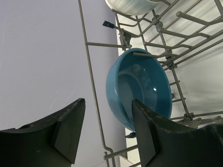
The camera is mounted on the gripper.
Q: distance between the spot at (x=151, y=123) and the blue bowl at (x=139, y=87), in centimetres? That's roughly 15 cm.
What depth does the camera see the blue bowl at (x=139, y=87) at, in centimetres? Depth: 22 cm.
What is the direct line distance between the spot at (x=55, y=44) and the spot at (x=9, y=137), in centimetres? 38 cm
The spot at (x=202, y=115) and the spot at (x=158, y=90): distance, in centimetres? About 7 cm.
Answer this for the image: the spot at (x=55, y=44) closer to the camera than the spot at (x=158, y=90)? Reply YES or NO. NO.
